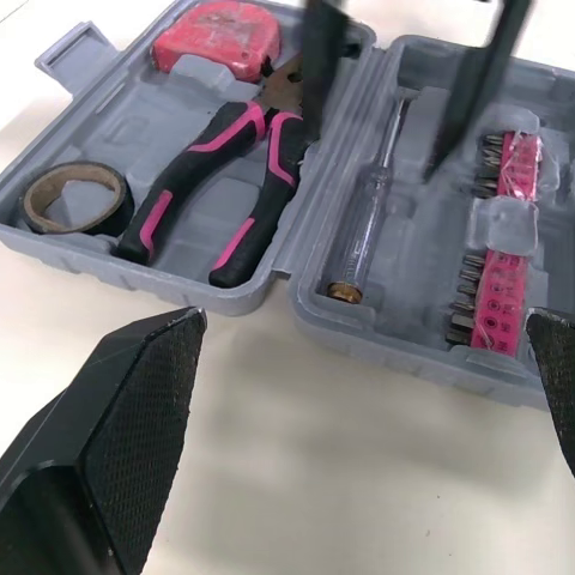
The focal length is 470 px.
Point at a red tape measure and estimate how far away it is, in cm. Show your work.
Position in the image: (221, 36)
Endpoints: (164, 31), (280, 46)
Size in the image = √((280 - 164)² + (46 - 31)²) = 117 px
True size ≈ 6.3 cm
Depth = focal length · true size / size in the image = 470 · 6.3 / 117 = 25.3 cm
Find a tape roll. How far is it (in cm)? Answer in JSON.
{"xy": [74, 198], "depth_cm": 19.7}
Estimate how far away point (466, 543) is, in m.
0.146
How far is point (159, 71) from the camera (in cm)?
25.2
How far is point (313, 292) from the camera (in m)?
0.171
